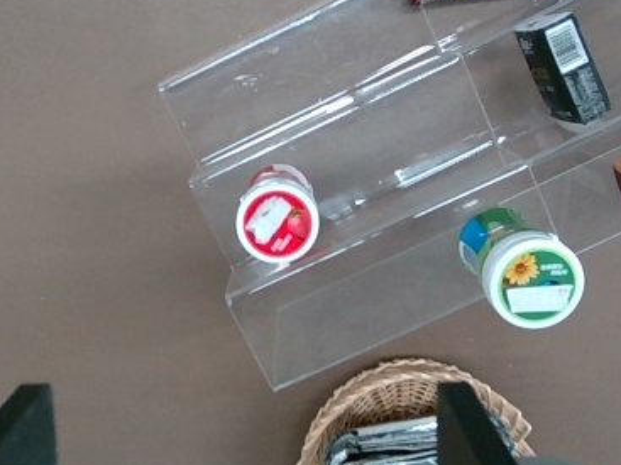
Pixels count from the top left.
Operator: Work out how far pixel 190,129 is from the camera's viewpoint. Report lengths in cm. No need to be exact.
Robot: Around 57 cm.
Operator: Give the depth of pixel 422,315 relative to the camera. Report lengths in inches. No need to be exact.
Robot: Around 21 in.
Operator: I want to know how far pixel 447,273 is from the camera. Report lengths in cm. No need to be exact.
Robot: Around 55 cm.
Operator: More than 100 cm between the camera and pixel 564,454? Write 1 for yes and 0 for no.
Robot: 0
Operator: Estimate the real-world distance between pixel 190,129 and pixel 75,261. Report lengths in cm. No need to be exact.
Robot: Around 16 cm.
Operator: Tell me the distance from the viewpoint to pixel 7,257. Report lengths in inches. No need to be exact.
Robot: Around 24 in.
